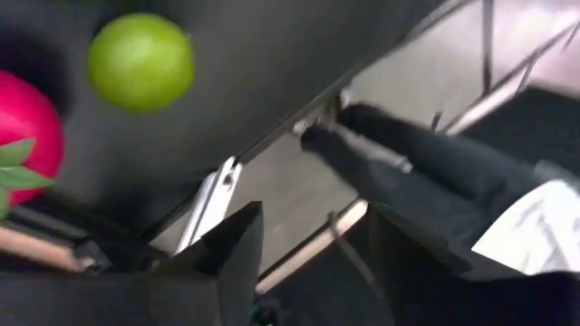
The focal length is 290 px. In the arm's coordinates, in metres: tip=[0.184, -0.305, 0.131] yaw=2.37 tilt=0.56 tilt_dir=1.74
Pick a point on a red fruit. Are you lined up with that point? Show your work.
Red fruit: at (29, 116)
Where the gripper would land: (217, 86)
Gap right in the image: about -0.096 m
Gap up in the image: about 0.020 m, ignoring height (the point only appears below the landing spot because of the viewpoint)
Image right, in the arm's axes = (cos(yaw), sin(yaw)) = (cos(2.37), sin(2.37)) = (-0.717, 0.697)
Image up, in the arm's axes = (-sin(yaw), cos(yaw)) = (-0.697, -0.717)
Move = gap right * image right + gap up * image up = -0.096 * (-0.717, 0.697) + 0.020 * (-0.697, -0.717) = (0.055, -0.081) m
New position = tip + move = (0.184, -0.305) + (0.055, -0.081) = (0.239, -0.386) m
Distance to move = sqrt(0.055^2 + (-0.081)^2) = 0.098 m
Lined up (within 0.02 m)? 0.098 >= 0.02, so no
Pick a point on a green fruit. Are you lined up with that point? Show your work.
Green fruit: at (141, 67)
Where the gripper would land: (217, 86)
Gap right in the image: about -0.043 m
Gap up in the image: about 0.035 m
Image right, in the arm's axes = (cos(yaw), sin(yaw)) = (cos(2.37), sin(2.37)) = (-0.717, 0.697)
Image up, in the arm's axes = (-sin(yaw), cos(yaw)) = (-0.697, -0.717)
Move = gap right * image right + gap up * image up = -0.043 * (-0.717, 0.697) + 0.035 * (-0.697, -0.717) = (0.006, -0.055) m
New position = tip + move = (0.184, -0.305) + (0.006, -0.055) = (0.190, -0.360) m
Distance to move = sqrt(0.006^2 + (-0.055)^2) = 0.055 m
Lined up (within 0.02 m)? 0.055 >= 0.02, so no
